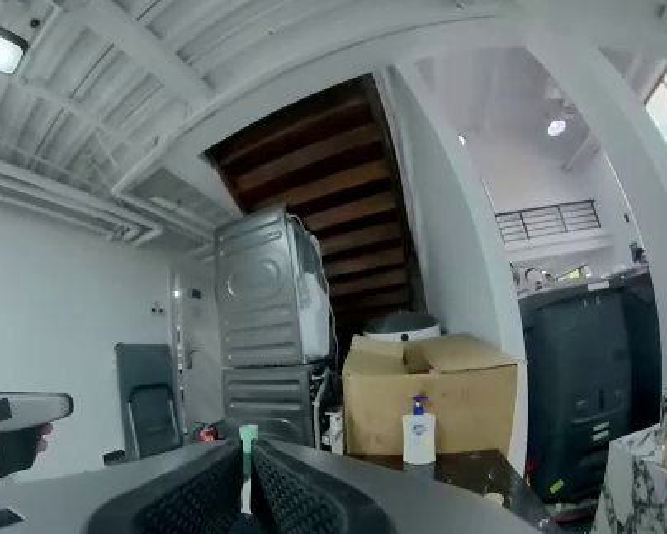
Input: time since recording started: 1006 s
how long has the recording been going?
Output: it's been going for 1006 seconds.
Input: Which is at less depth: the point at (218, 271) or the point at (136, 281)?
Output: That's the point at (218, 271).
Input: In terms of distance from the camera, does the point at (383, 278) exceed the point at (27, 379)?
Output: yes
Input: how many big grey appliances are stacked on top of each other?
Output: two of them
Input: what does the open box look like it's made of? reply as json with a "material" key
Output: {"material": "cardboard"}
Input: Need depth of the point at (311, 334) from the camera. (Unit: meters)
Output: Estimated at 1.19 m.
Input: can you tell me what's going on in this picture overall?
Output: it's a wide, distorted view of an indoor space with white walls, exposed ceiling beams and pipes, and a dark wooden staircase seen from below. two big grey appliances are stacked near the stairs, with an open cardboard box and a pump bottle close by. the dark jaws of a gripper are at the bottom, holding something pale green.
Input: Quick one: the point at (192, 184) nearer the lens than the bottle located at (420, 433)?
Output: no
